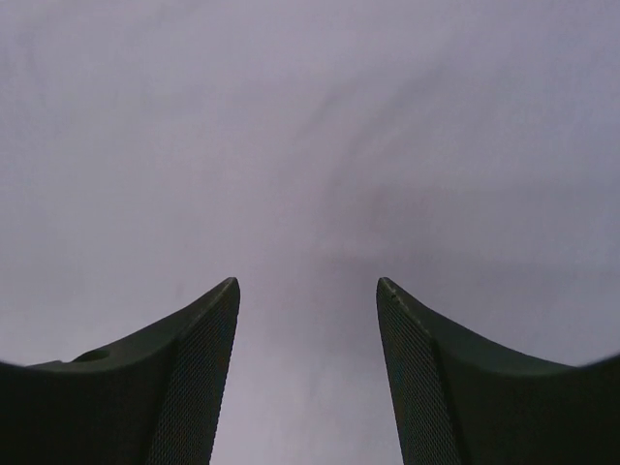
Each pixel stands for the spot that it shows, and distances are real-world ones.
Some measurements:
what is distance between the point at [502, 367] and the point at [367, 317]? ~7.8 inches
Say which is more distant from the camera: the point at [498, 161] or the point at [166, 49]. The point at [166, 49]
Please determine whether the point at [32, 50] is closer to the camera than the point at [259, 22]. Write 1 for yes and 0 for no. 0
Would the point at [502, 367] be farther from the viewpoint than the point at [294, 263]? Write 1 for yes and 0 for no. 0
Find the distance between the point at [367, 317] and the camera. ~10.3 inches
